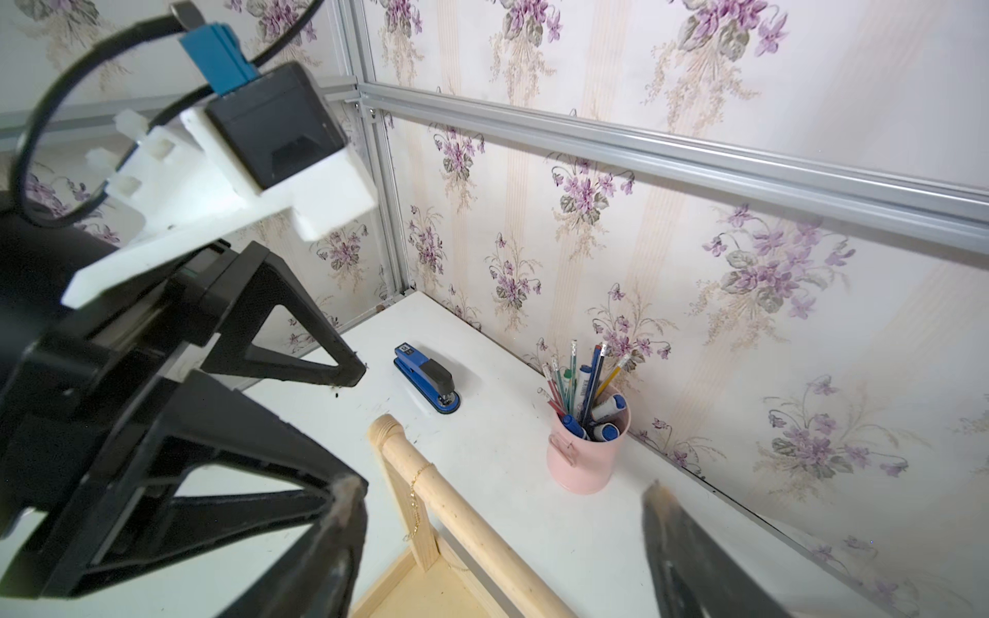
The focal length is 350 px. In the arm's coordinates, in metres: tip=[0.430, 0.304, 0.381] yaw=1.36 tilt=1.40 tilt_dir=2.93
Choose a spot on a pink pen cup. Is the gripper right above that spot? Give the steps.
Pink pen cup: at (578, 460)
Where the gripper would land: below the image
Offset right in the image ≈ 0.095 m
Offset up in the image ≈ 0.190 m
Image right, in the arm's axes = (cos(yaw), sin(yaw)) = (cos(1.36), sin(1.36)) = (0.209, 0.978)
Image up, in the arm's axes = (-sin(yaw), cos(yaw)) = (-0.978, 0.209)
Move = offset right · image right + offset up · image up = 0.095 · (0.209, 0.978) + 0.190 · (-0.978, 0.209) = (-0.166, 0.133) m
Goal = tip + move = (0.430, 0.304) + (-0.166, 0.133) = (0.264, 0.437) m
Distance to move = √((-0.166)² + 0.133²) = 0.213 m
Lined up (within 0.02 m)? 0.213 ≥ 0.02, so no
